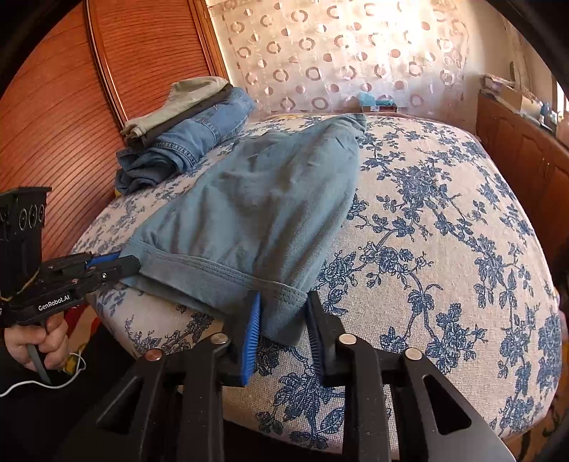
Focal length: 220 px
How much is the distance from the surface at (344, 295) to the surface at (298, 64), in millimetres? 2206 millimetres
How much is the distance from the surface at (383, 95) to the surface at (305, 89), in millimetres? 734 millimetres
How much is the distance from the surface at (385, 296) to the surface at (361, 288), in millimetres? 17 millimetres
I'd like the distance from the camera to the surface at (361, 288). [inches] 5.2 inches
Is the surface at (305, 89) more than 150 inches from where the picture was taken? No
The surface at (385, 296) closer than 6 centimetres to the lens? No
